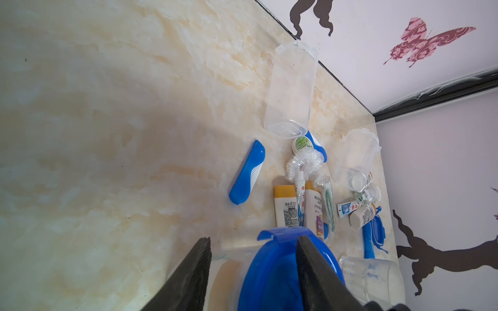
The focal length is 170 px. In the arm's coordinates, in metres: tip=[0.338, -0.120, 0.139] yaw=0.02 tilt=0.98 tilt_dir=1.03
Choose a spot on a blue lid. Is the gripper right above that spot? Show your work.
Blue lid: at (269, 275)
Going straight down, the gripper lands at: (251, 247)
Error right in the picture ≈ 0.001 m
Error up in the picture ≈ -0.009 m
Picture right, in the arm's axes = (cos(yaw), sin(yaw)) = (cos(0.02), sin(0.02)) = (1.000, 0.020)
Picture up, in the arm's axes = (-sin(yaw), cos(yaw)) = (-0.020, 1.000)
Move = error right · picture right + error up · picture up = 0.001 · (1.000, 0.020) + (-0.009) · (-0.020, 1.000) = (0.001, -0.009) m
Target = tip + move = (0.338, -0.120) + (0.001, -0.009) = (0.339, -0.129) m
Length of the move = √(0.001² + (-0.009)²) = 0.009 m
Lined up (within 0.02 m)? 0.009 < 0.02, so yes
